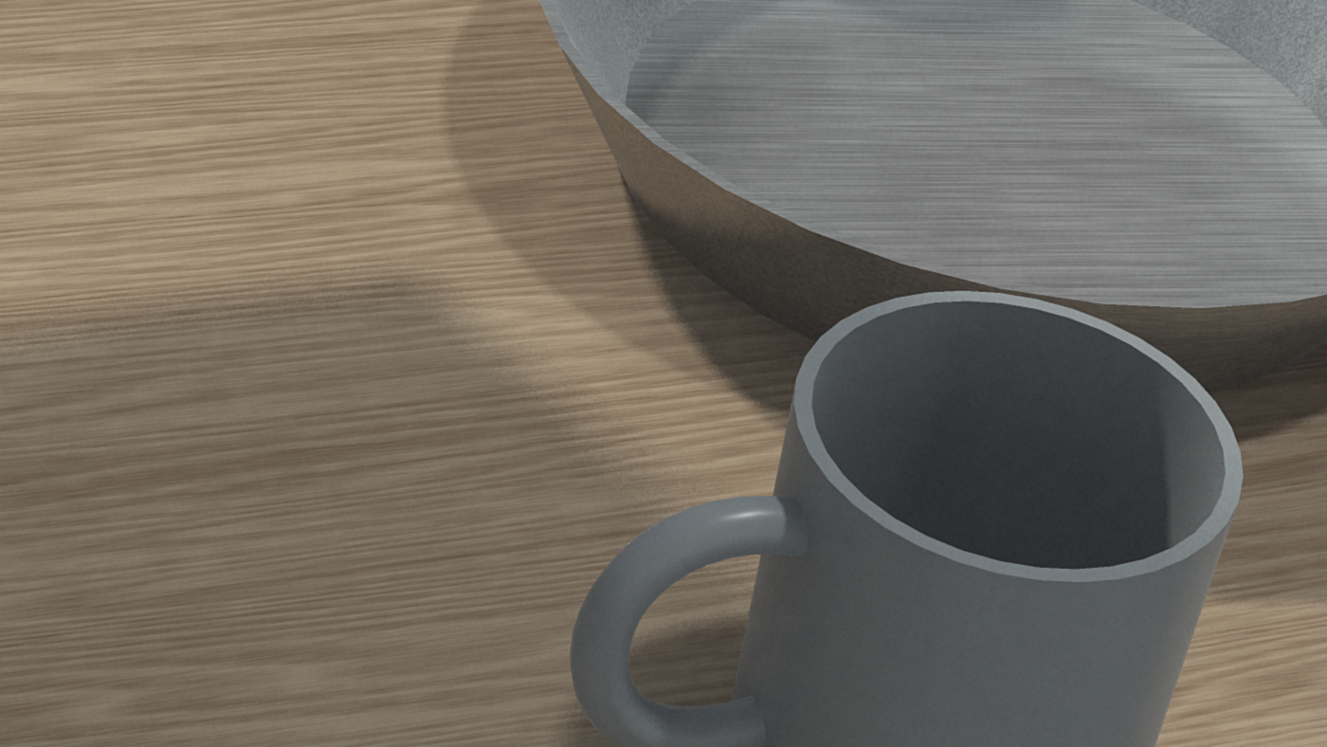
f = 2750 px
Query: nearer the camera? the mug near (970, 471) or the spot at pixel (912, 22)
Result: The mug near (970, 471)
Query: Is the spot at pixel (196, 694) more distant from the camera than 10in? Answer yes or no.
Result: Yes
Query: Quick one: depth of the spot at pixel (479, 27)?
Result: 27.6in
